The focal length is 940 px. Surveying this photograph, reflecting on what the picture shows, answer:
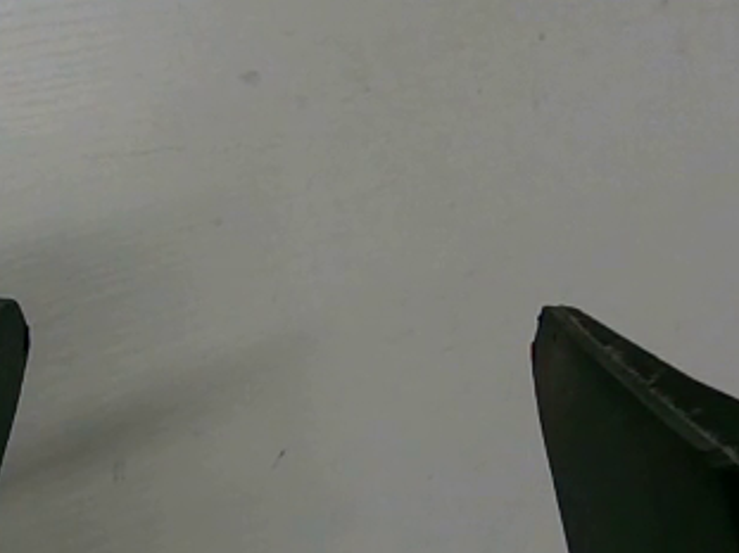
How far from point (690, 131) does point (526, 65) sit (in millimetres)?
91

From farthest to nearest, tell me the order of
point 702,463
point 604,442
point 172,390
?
1. point 172,390
2. point 604,442
3. point 702,463

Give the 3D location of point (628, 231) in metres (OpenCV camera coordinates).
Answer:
(0.099, -0.018, 0.366)

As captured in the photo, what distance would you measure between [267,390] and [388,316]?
0.158 ft

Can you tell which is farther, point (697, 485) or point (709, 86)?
point (709, 86)

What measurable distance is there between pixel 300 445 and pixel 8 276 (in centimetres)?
10.8

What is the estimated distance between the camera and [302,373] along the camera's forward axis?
295 millimetres

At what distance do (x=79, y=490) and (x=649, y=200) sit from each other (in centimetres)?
23.8

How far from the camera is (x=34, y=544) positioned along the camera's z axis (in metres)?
0.26

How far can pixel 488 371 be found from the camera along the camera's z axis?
338mm

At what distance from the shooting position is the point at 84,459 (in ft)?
0.85

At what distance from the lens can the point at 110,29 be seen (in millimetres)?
244

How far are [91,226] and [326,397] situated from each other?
9.6 cm

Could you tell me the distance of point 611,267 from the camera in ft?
1.19

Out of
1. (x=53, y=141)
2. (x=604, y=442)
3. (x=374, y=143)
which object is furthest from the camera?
(x=374, y=143)

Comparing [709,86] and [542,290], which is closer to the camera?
[542,290]

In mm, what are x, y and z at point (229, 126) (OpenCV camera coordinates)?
(-41, -44, 268)

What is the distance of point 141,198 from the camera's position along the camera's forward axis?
25.6 centimetres

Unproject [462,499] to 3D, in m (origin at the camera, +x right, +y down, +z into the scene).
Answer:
(0.032, 0.079, 0.341)

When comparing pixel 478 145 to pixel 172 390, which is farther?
pixel 478 145

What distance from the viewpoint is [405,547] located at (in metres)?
0.33

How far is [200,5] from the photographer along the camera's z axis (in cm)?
25.7

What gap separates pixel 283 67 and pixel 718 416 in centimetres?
20.1
